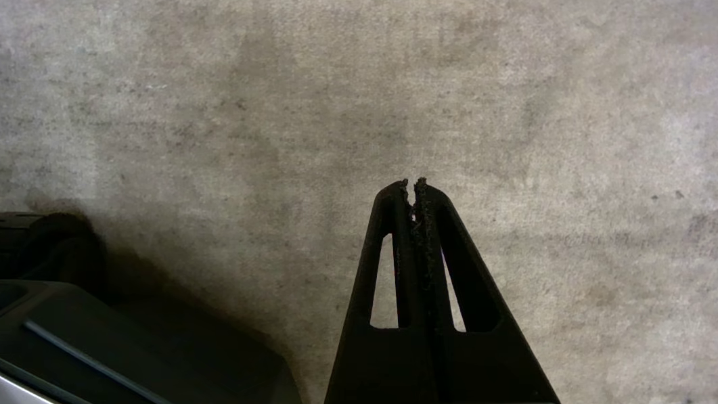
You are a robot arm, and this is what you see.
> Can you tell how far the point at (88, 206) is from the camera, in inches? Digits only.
18.4
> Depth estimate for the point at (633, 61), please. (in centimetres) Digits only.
41.3
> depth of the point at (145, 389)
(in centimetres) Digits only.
28.5
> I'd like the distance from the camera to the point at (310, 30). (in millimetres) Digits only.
410
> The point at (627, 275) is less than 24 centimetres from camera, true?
Nope.
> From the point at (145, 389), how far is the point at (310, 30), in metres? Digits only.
0.320
